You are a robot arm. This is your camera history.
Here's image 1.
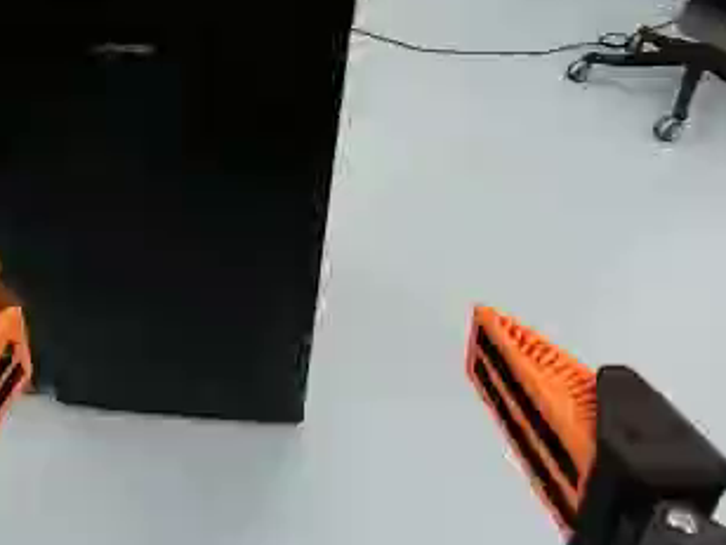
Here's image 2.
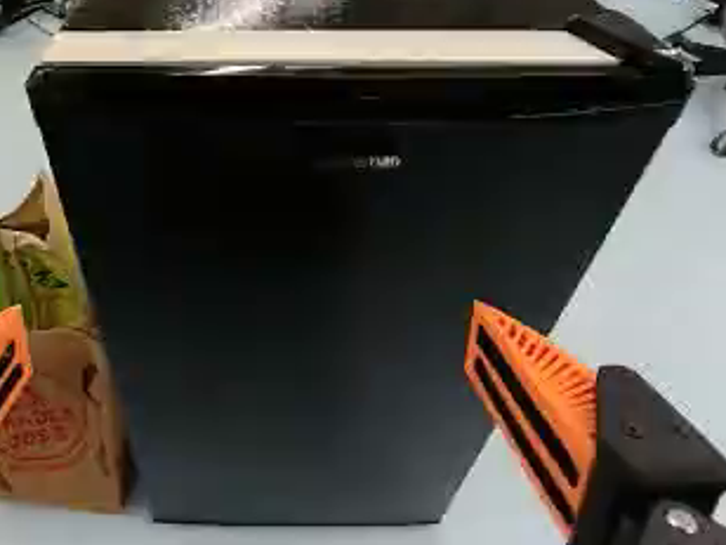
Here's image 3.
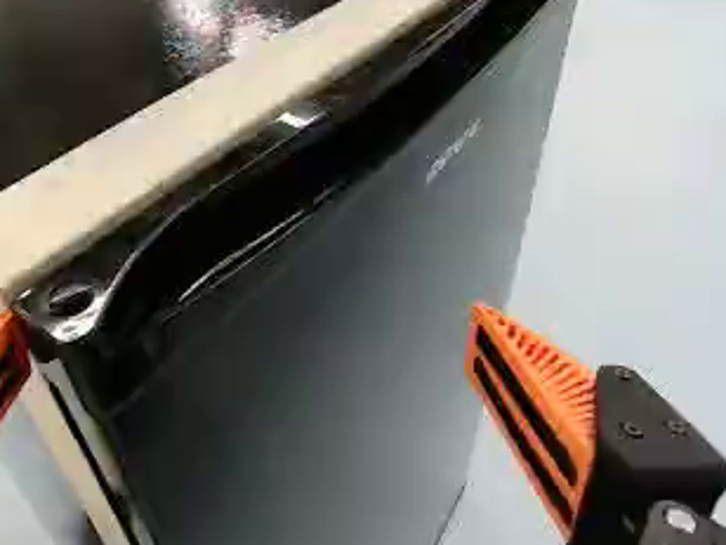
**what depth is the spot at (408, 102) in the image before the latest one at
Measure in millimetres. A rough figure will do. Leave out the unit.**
391

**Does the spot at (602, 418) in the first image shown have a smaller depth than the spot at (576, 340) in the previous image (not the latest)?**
yep

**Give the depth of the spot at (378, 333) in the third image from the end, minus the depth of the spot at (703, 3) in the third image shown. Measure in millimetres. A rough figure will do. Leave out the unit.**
-1249

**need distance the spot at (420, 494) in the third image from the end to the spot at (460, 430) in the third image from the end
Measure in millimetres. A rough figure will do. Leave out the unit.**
143

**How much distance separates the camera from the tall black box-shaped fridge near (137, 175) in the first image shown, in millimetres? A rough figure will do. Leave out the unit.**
606

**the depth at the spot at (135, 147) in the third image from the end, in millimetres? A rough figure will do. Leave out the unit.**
577

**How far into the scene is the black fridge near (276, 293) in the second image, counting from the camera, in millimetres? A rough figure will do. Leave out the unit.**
512

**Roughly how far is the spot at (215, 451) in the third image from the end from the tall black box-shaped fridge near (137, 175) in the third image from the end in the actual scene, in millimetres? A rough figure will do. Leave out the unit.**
562

